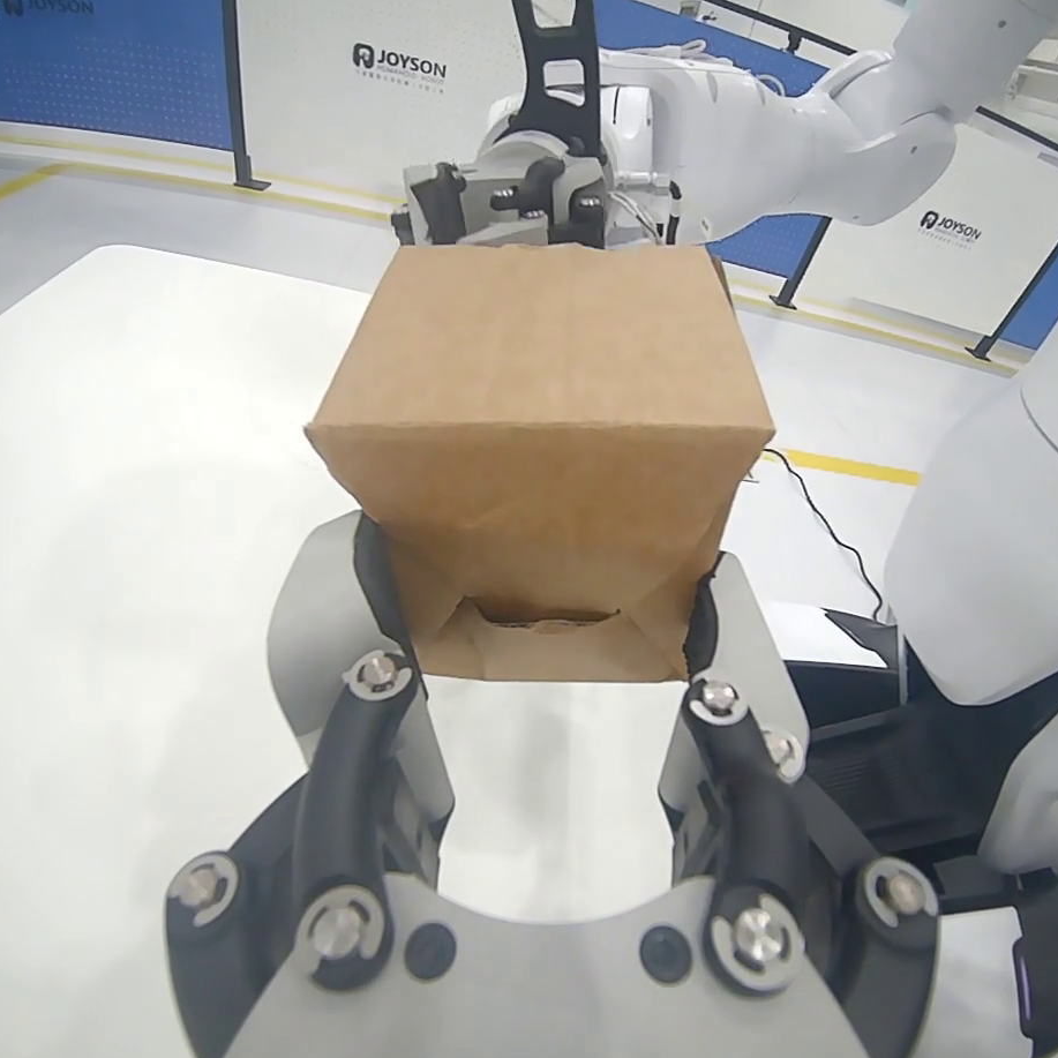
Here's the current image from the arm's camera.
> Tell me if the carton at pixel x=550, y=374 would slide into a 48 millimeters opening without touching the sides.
Nope.
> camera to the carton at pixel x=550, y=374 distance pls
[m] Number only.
0.093
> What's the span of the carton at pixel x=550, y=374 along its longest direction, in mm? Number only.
107
